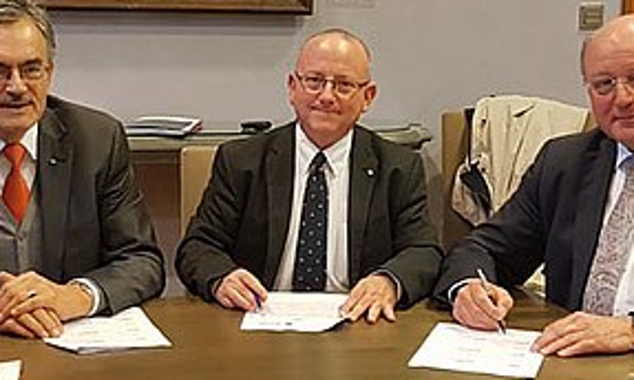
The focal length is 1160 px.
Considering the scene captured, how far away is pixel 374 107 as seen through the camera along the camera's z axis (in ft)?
14.9

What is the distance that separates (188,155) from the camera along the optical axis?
2.97m

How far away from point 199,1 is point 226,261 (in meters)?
1.95

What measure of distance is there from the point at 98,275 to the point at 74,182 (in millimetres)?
293

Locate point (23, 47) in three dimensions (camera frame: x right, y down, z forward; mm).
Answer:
(-641, -311, 2502)

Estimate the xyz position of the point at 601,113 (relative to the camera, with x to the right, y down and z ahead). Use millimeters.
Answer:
(612, -164, 2523)

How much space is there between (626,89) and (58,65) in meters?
2.44

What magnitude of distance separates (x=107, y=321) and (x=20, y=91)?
60 centimetres

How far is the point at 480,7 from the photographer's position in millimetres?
4594

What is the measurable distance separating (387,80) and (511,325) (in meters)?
2.39

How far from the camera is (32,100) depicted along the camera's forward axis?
2.53m

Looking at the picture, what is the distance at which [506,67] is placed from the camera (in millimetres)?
4641

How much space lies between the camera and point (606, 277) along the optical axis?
2535mm

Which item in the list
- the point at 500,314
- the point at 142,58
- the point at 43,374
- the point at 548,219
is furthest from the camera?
the point at 142,58

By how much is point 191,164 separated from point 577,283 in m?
1.00

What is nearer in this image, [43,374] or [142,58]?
[43,374]

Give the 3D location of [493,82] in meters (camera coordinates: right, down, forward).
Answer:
(0.70, -0.43, 4.64)

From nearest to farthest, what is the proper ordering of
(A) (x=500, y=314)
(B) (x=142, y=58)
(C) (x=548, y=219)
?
(A) (x=500, y=314) → (C) (x=548, y=219) → (B) (x=142, y=58)

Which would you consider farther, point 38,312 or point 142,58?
point 142,58

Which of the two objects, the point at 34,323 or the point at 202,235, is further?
the point at 202,235

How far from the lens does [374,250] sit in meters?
2.78

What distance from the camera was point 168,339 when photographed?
2.09 meters

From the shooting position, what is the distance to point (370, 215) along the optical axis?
278cm
